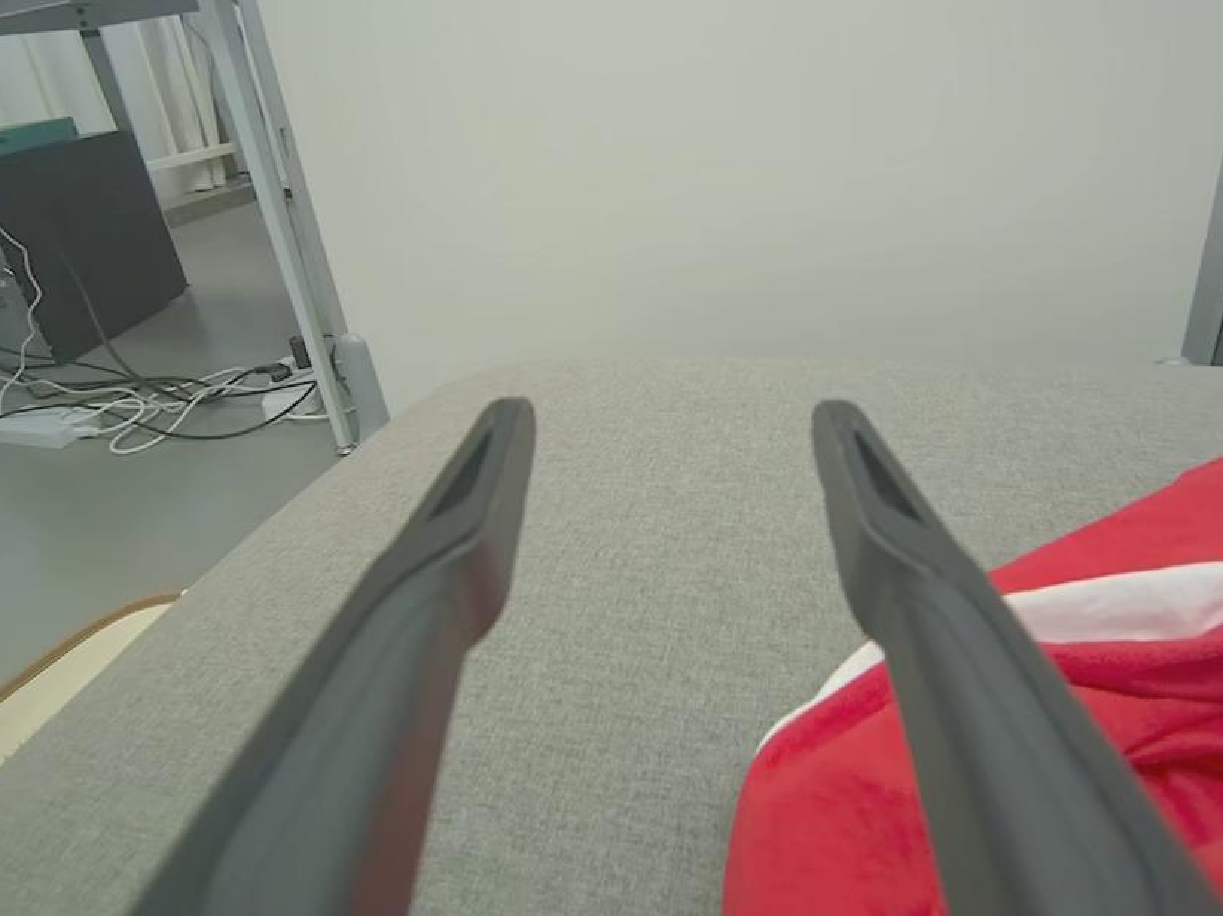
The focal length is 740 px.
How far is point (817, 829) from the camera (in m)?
0.176
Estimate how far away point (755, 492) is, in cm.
35.2
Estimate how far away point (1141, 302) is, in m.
0.717
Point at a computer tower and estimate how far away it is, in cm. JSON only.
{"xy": [63, 189], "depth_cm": 161.1}
